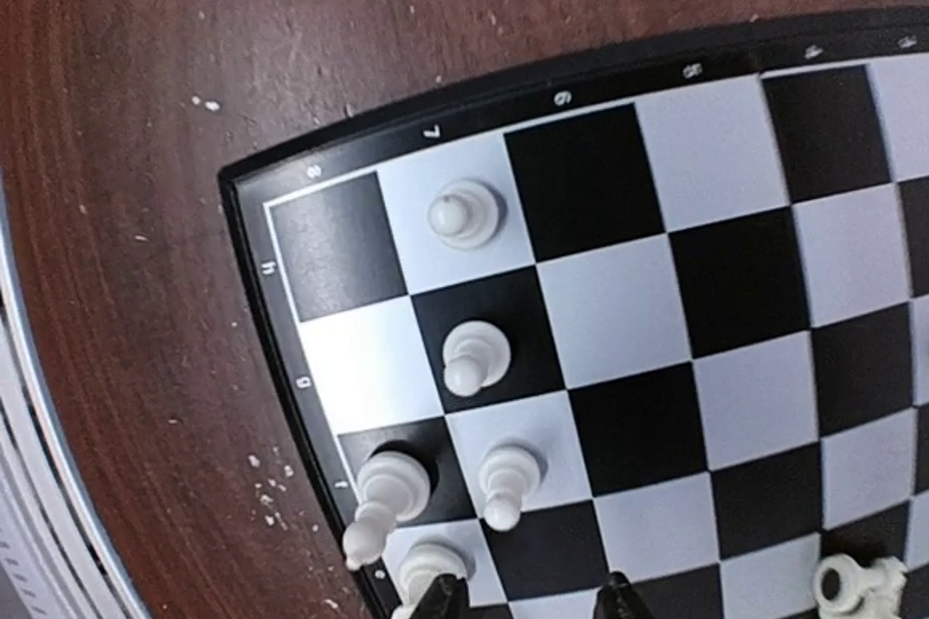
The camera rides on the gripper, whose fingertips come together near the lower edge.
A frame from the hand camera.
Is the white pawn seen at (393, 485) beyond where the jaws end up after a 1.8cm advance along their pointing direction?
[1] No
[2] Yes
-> [2] Yes
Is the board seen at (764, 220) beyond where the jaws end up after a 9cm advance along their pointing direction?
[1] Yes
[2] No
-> [2] No
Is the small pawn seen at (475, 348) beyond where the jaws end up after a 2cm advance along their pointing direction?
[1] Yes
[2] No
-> [1] Yes
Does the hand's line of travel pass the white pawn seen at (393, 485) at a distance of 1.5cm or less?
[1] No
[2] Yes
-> [1] No
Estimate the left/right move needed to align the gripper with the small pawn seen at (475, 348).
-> Left 1.2cm
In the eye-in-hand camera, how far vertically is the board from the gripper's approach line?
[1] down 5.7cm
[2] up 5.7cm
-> [2] up 5.7cm
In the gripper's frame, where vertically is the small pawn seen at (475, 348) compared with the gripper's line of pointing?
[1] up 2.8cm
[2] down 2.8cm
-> [1] up 2.8cm
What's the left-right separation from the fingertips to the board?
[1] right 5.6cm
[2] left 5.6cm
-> [1] right 5.6cm
